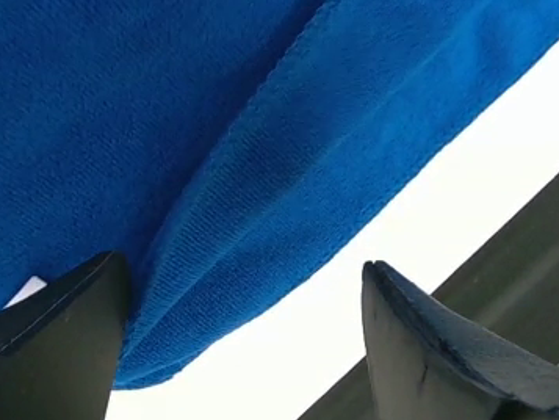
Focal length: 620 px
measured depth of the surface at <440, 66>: 7 inches
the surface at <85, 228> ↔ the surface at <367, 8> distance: 3 inches
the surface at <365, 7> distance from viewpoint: 6 inches
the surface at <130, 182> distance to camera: 6 inches
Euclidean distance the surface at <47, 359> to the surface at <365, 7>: 4 inches
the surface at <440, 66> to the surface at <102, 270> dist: 4 inches
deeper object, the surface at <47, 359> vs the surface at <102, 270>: The surface at <102, 270>
